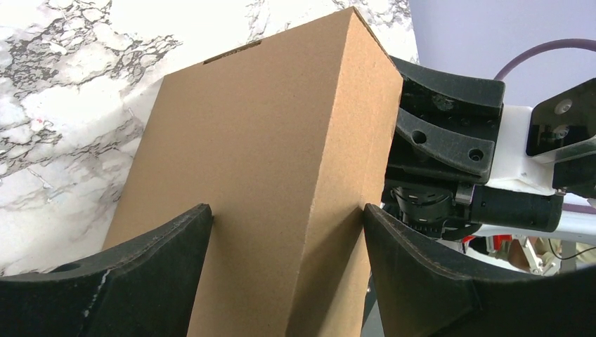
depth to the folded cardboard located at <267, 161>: 5.4 in.
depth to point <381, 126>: 6.3 in.
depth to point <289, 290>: 4.4 in.
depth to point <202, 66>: 8.1 in.
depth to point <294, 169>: 5.0 in.
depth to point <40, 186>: 7.6 in.
